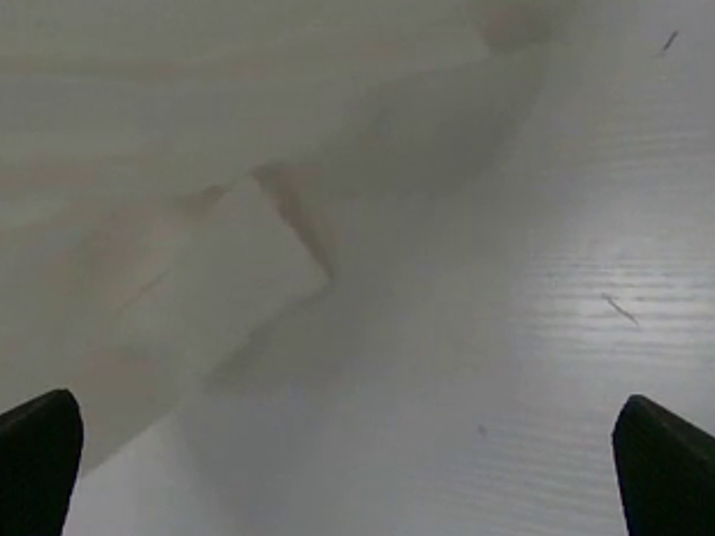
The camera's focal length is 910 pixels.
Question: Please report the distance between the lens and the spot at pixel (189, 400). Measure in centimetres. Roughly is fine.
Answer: roughly 44cm

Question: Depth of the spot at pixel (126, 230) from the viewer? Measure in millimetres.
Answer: roughly 449mm

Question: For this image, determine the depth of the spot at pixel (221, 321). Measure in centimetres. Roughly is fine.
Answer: roughly 42cm

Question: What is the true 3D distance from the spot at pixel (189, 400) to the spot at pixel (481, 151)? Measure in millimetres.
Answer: roughly 185mm

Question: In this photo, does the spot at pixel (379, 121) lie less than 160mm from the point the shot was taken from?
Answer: no

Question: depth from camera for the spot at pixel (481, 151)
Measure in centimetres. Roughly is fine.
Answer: roughly 36cm

